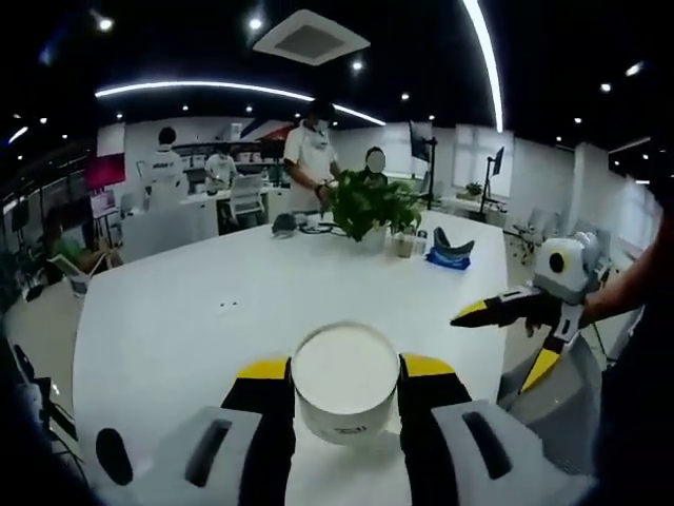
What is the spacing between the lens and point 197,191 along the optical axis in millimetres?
4003

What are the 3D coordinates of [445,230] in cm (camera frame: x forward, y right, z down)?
(129.9, 65.5, -14.0)

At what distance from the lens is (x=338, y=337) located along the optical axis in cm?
10.9

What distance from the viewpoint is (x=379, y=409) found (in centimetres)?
8.0

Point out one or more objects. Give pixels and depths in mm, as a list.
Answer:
- white paper cup (345, 384): 87 mm
- potted plant (370, 206): 766 mm

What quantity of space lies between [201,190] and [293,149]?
12.452 feet

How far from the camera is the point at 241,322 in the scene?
45.2 cm

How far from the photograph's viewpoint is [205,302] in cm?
50.1

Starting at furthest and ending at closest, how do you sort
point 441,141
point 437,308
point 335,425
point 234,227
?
point 441,141, point 234,227, point 437,308, point 335,425

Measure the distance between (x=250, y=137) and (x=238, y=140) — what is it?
47.9 centimetres

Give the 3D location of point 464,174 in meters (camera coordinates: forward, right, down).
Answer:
(4.644, 3.012, -1.914)

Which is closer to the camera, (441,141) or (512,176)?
(512,176)

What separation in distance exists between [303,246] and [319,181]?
850 millimetres

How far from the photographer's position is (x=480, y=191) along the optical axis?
353.4 cm

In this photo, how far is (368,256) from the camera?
84.2 centimetres

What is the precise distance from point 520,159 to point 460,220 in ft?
14.002

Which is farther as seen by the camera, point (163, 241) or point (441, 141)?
point (441, 141)

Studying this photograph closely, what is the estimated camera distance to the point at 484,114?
360.5 centimetres
